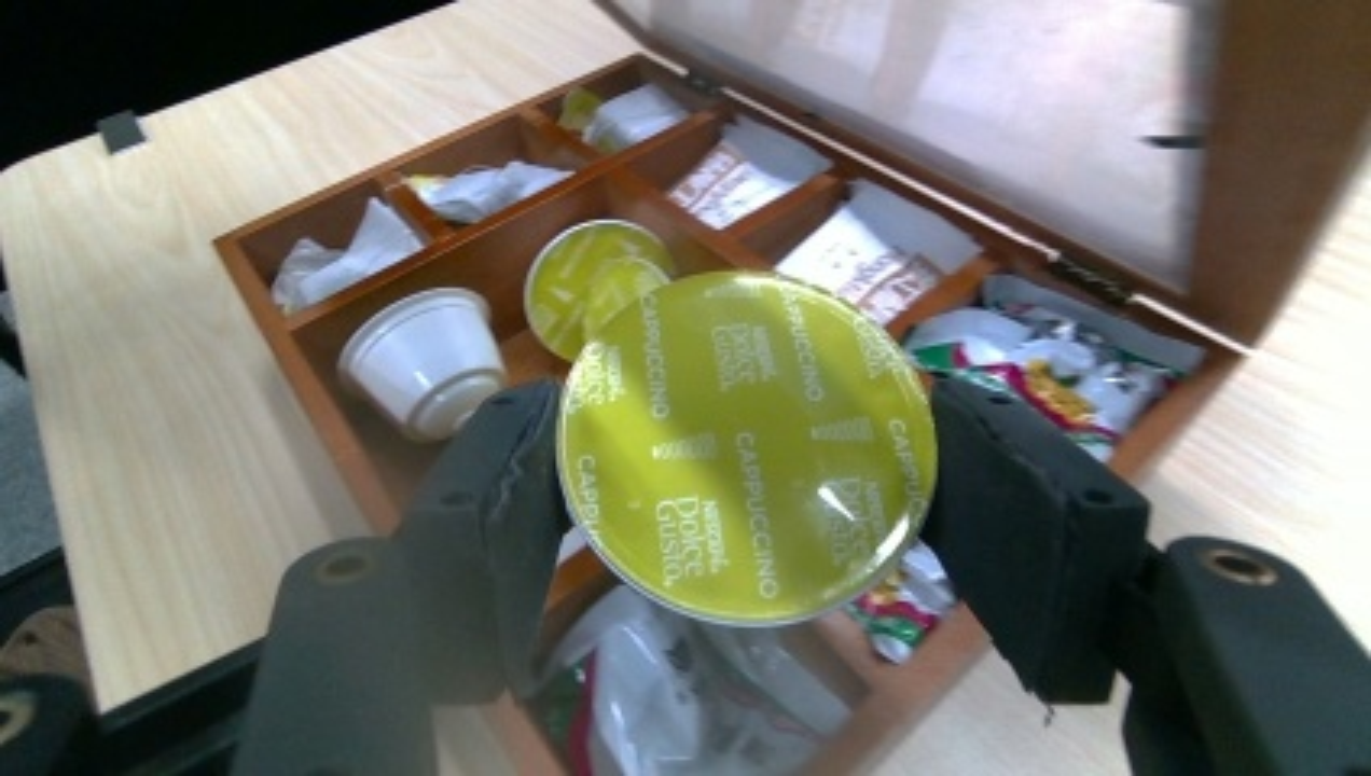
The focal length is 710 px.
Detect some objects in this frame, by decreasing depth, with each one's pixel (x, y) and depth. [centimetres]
- white sachet: [645, 111]; 29.4 cm
- white sachet: [751, 166]; 26.9 cm
- white sachet: [312, 273]; 26.2 cm
- white sachet: [467, 195]; 25.2 cm
- white sachet: [877, 250]; 23.4 cm
- clear plastic bag: [638, 687]; 15.2 cm
- colorful candy wrapper: [903, 609]; 14.8 cm
- wooden compartment box: [1272, 176]; 10.0 cm

